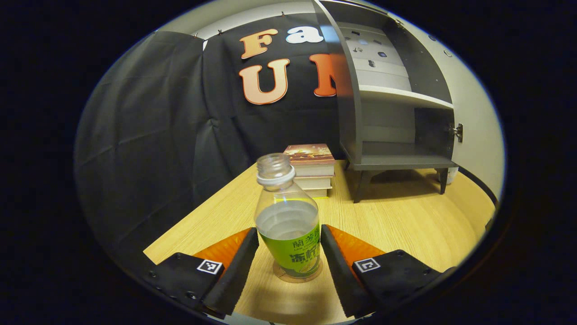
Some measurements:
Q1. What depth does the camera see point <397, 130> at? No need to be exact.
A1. 0.46 m.

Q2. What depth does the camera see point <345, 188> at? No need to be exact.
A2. 0.46 m.

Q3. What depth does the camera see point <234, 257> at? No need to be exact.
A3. 0.08 m.

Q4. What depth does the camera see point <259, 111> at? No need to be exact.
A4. 0.77 m.

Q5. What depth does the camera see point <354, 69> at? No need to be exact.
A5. 0.23 m.

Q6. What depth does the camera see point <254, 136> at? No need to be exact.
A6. 0.85 m.

